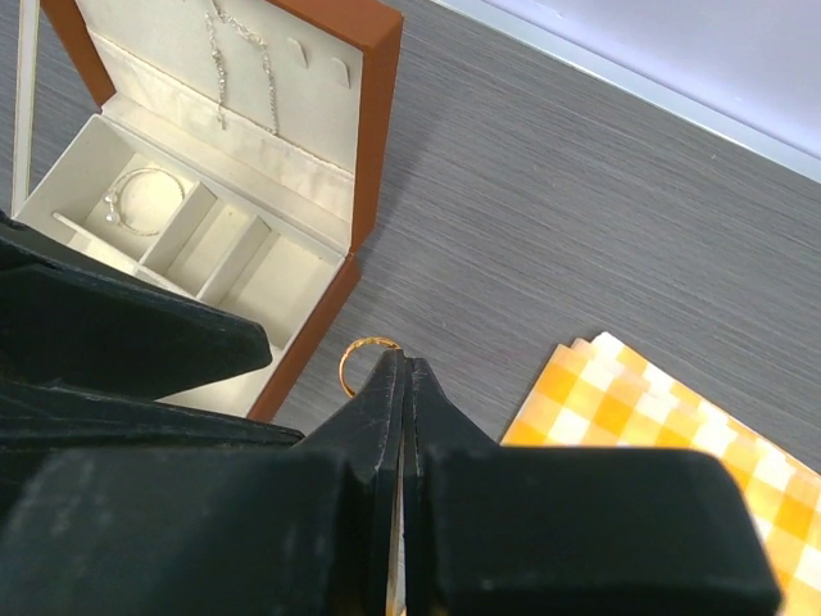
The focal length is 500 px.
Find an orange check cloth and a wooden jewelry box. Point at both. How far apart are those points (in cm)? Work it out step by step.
Orange check cloth: pixel (597, 397), depth ≈ 39.1 cm
Wooden jewelry box: pixel (254, 102), depth ≈ 30.2 cm
Offset in the image plane ≈ 30.8 cm
Depth offset = 39.1 − 30.2 = 8.9 cm
Distance = √(offset in the image plane² + depth offset²) = √(30.8² + 8.9²) = 32.1 cm
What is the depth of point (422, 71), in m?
0.45
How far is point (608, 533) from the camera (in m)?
0.03
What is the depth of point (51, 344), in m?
0.14
